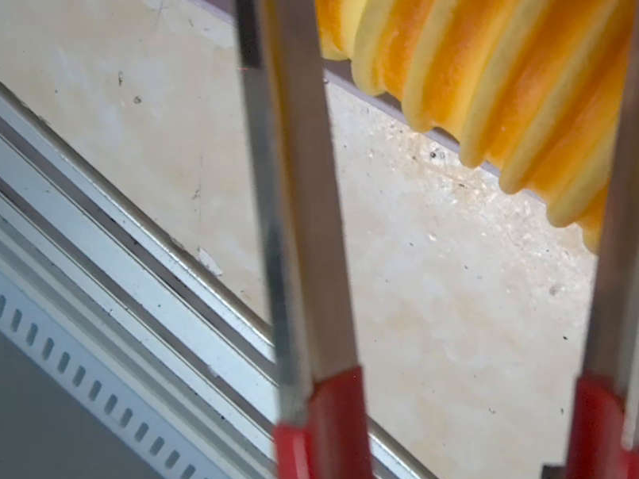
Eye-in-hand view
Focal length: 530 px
Operator: Tell which is farther away: the surface at [568, 325] or the surface at [31, 194]. Answer in JSON.
Robot: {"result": "surface at [31, 194]"}
Operator: Which is at a greater distance from the camera, the surface at [525, 325] or the surface at [402, 53]? Answer in JSON.
Robot: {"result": "surface at [525, 325]"}
Operator: Estimate depth: the surface at [383, 339]. Give it in centimetres. Answer in JSON.
Robot: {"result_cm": 22.7}
Operator: Let me know the depth of the surface at [348, 185]. Give it in centimetres. Answer in JSON.
Robot: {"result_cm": 20.6}
Operator: What's the camera's distance to the surface at [116, 449], in centimetres? Answer in JSON.
Robot: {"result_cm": 34.8}
Operator: How far do you reckon the surface at [525, 325] is from the surface at [348, 185], in centimetres? Answer in JSON.
Robot: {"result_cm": 8.4}
Operator: distance from the surface at [31, 194] to the surface at [402, 53], in centimetres? Answer in JSON.
Robot: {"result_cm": 22.8}
Operator: The surface at [383, 339] is how far from the surface at [568, 325], in centimetres? Answer in JSON.
Robot: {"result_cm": 7.8}
